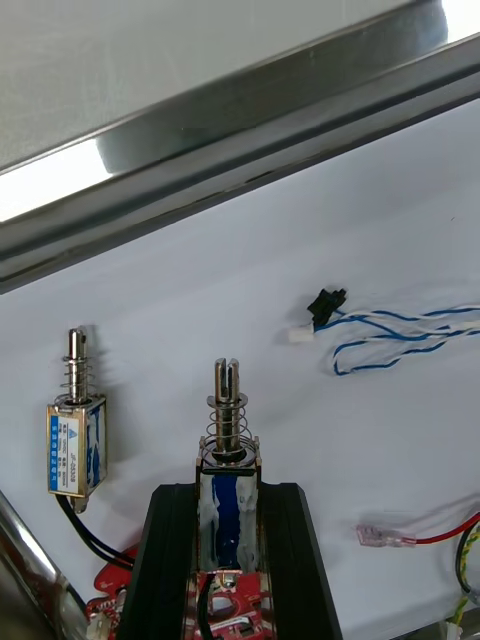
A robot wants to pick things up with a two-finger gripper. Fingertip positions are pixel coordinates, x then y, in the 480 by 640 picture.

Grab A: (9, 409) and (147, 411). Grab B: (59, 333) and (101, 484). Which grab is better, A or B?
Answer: A

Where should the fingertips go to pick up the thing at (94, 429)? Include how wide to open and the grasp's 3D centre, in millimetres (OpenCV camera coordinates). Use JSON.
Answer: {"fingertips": [[20, 408], [134, 404]], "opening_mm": 38, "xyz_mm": [-52, 33, 132]}

